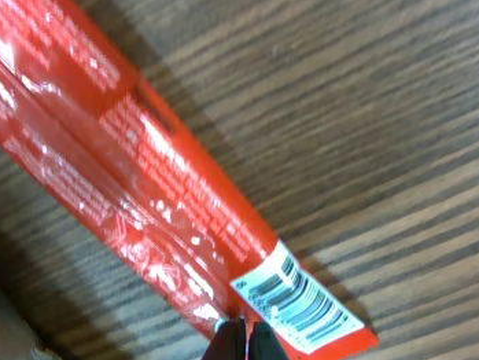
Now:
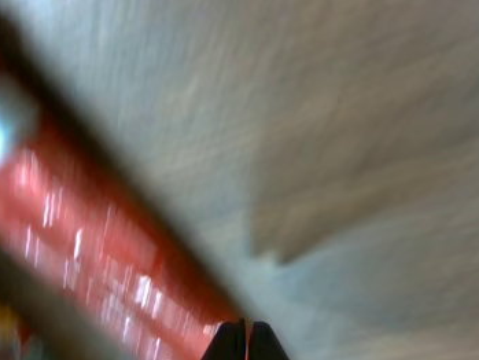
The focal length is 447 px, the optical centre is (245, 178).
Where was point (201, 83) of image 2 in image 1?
out of view
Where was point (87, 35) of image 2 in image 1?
out of view
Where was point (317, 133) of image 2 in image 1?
out of view
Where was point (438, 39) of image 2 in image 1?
out of view
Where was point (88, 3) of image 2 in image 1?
out of view
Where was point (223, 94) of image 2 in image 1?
out of view
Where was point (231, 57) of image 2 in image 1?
out of view
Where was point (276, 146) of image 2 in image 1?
out of view
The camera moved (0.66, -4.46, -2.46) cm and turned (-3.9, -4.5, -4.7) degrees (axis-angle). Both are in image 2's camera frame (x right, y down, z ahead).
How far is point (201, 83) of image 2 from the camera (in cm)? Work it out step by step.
Match in image 1: out of view, so can't triangulate
Estimated depth ≈ 8.8 cm
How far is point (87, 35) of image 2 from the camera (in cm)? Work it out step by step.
Match in image 1: out of view, so can't triangulate
Estimated depth ≈ 8.7 cm
